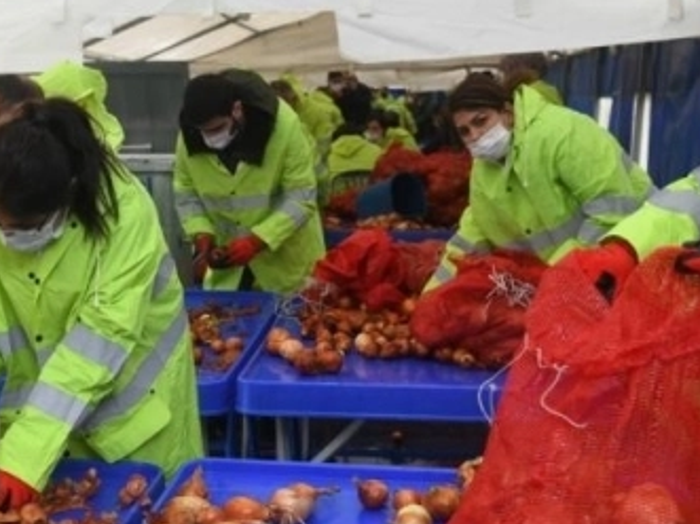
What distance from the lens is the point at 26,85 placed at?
133 inches

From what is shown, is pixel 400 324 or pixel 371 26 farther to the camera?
pixel 371 26

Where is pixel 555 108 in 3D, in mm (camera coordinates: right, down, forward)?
(754, -568, 4037)

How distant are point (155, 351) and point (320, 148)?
19.5 ft

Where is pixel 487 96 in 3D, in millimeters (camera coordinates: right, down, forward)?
(507, -621, 4043)

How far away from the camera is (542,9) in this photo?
16.8 ft

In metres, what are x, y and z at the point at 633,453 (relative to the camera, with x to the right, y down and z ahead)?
(0.42, 0.29, 1.61)

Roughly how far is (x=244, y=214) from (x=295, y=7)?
987 millimetres

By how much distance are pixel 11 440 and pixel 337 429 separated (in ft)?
6.82

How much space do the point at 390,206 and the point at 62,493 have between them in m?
5.62

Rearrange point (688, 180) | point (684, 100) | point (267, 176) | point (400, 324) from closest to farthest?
point (688, 180) < point (400, 324) < point (267, 176) < point (684, 100)

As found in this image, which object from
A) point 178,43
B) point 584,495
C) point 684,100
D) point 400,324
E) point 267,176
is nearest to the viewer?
point 584,495

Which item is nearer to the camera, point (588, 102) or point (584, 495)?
point (584, 495)

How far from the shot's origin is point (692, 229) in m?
2.16

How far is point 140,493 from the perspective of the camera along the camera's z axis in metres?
2.27

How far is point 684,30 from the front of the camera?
5.09 metres

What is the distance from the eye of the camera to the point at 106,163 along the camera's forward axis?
2555mm

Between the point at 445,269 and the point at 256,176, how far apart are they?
1.22 metres

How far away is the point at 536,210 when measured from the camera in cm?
410

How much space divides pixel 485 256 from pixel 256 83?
5.04 feet

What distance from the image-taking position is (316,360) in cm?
347

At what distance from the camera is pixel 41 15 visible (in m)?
4.98

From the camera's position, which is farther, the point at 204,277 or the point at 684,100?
the point at 684,100
